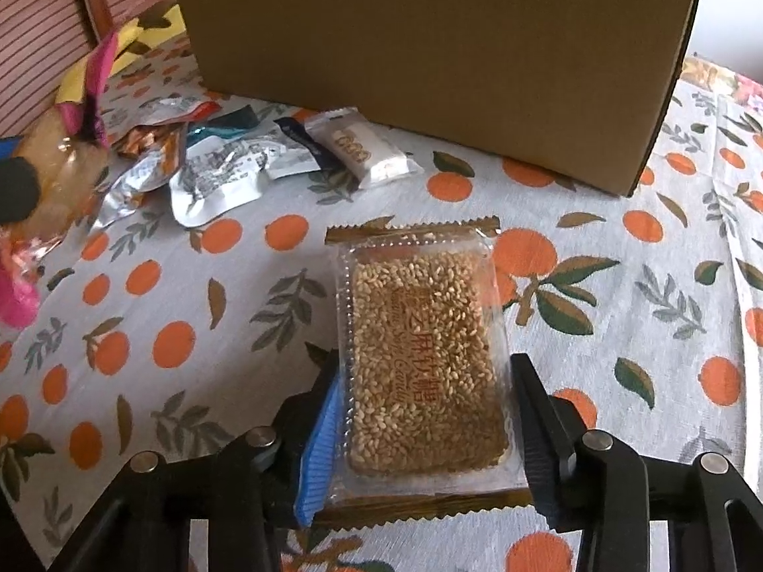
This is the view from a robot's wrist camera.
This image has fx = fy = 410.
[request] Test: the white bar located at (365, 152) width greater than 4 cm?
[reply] No.
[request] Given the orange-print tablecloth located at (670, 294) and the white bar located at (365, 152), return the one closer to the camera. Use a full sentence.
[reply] For the orange-print tablecloth located at (670, 294) versus the white bar located at (365, 152), closer to the camera is the orange-print tablecloth.
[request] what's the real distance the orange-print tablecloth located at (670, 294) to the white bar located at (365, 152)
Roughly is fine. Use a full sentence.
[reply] The distance separating the orange-print tablecloth located at (670, 294) and the white bar located at (365, 152) is roughly 15 cm.
